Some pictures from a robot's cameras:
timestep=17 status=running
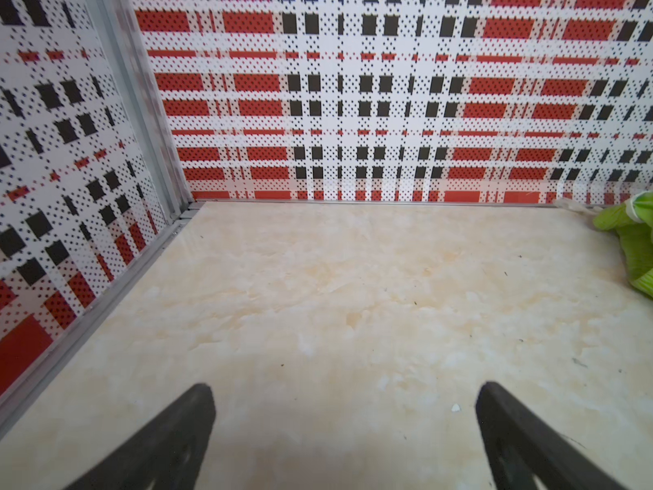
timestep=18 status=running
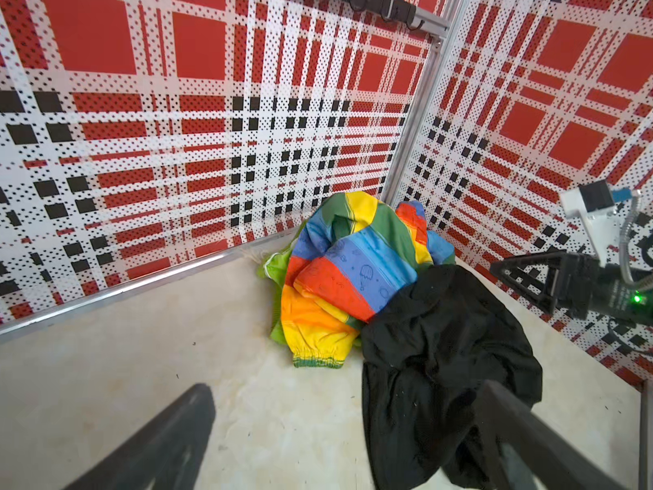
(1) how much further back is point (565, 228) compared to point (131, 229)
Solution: 0.098 metres.
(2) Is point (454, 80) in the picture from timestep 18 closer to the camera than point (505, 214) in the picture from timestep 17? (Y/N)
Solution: N.
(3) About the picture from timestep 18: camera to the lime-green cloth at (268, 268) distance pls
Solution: 0.497 metres.
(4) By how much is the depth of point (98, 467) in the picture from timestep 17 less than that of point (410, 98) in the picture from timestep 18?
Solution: 0.665 metres.
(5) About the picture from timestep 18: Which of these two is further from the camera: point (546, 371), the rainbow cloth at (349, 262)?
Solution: Point (546, 371).
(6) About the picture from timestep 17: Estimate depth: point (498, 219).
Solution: 0.419 metres.
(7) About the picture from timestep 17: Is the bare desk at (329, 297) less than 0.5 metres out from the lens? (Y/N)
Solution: Y.
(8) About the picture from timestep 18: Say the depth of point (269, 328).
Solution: 0.478 metres.
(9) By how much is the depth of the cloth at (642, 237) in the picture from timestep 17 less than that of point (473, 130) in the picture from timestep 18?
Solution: 0.342 metres.
